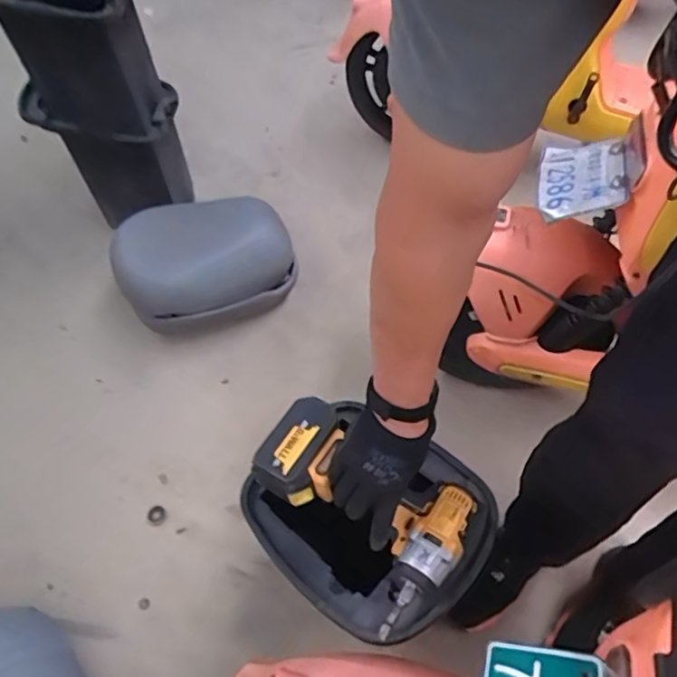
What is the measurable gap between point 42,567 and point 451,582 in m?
0.76

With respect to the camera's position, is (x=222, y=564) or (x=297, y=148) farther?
(x=297, y=148)

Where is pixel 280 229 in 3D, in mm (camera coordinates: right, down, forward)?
(-138, -258, 1331)

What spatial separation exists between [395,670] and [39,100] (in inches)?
44.04

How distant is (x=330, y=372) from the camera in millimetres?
1197

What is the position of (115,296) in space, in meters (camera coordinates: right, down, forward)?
(-0.573, -0.108, 1.446)

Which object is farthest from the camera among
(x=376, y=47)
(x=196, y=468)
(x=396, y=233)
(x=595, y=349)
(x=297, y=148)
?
(x=297, y=148)

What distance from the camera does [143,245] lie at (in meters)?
1.19

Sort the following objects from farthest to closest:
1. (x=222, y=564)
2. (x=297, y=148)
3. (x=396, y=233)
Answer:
1. (x=297, y=148)
2. (x=222, y=564)
3. (x=396, y=233)

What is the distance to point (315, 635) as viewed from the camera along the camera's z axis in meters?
0.86

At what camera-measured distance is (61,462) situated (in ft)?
3.54

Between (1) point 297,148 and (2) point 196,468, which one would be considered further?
(1) point 297,148

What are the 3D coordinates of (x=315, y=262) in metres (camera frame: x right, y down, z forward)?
(-0.054, -0.180, 1.323)

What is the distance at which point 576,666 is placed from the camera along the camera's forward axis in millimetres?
454

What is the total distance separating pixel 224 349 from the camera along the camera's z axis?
1.24m

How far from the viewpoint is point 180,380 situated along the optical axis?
119.5 centimetres

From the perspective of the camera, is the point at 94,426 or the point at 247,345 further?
the point at 247,345

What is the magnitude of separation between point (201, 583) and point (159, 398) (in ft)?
1.24

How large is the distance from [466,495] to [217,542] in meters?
0.56

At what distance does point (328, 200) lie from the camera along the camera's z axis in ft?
5.15

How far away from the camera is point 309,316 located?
1284mm

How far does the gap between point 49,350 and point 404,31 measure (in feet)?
4.04

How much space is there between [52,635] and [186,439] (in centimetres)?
42.7
